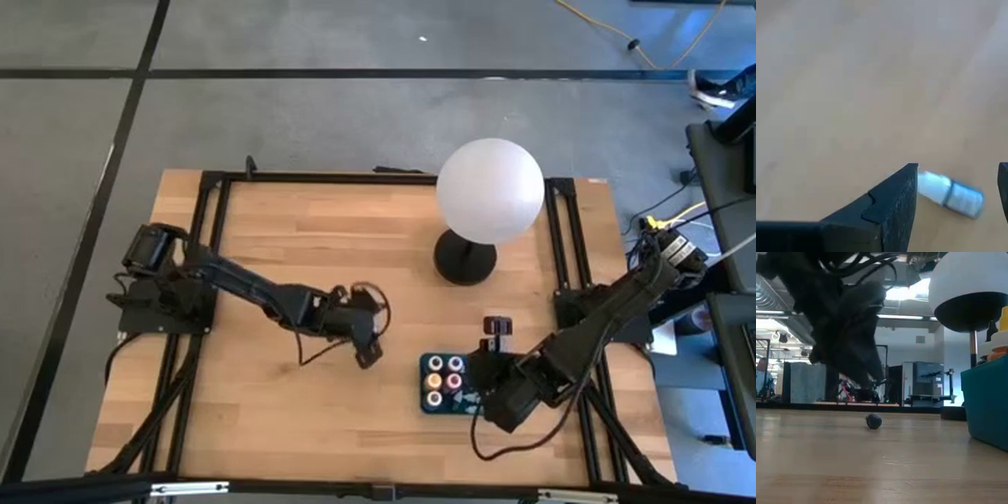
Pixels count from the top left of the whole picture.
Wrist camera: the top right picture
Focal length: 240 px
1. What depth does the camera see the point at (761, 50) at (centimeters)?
Approx. 20.2 centimeters.
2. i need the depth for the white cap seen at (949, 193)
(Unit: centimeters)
Approx. 15.0 centimeters.
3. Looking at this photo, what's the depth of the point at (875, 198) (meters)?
Approx. 0.072 meters.
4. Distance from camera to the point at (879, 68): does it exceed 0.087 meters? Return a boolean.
True
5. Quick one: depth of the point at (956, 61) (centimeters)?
Approx. 19.6 centimeters.
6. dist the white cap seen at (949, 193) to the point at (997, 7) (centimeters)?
Approx. 18.4 centimeters.
